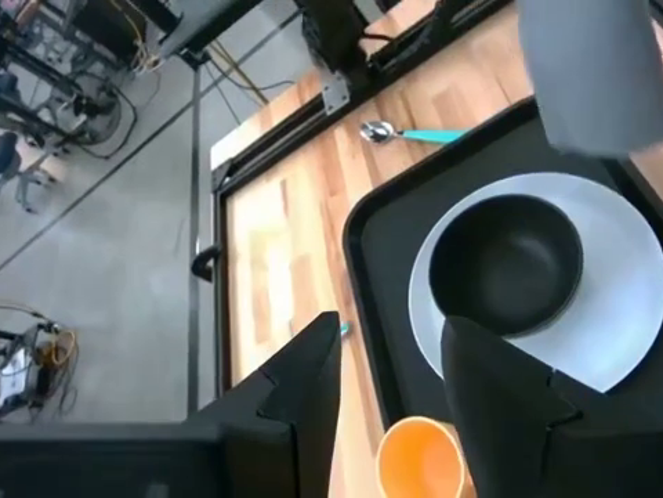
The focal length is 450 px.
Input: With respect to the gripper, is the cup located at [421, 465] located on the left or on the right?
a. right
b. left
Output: a
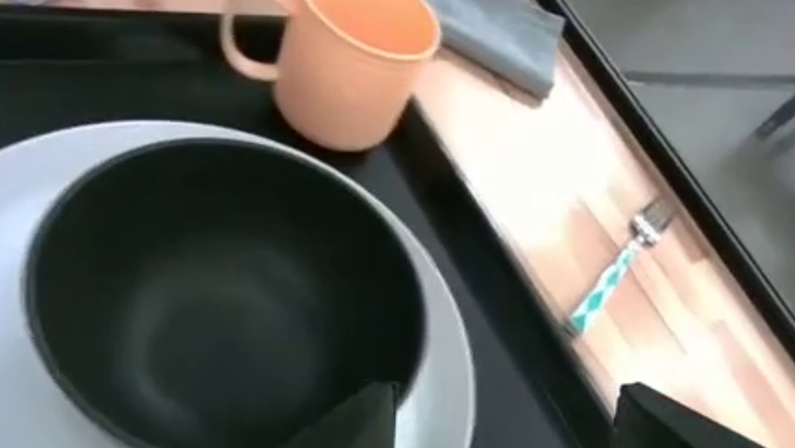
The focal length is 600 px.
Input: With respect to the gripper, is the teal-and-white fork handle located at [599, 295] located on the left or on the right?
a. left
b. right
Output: b
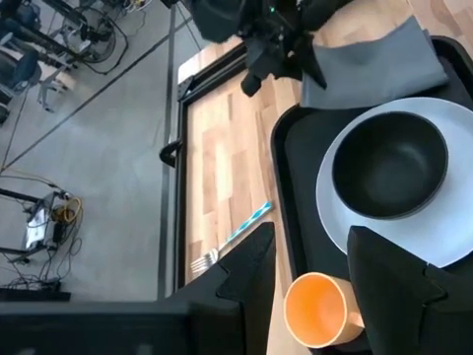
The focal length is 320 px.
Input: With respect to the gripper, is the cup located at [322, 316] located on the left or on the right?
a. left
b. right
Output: b
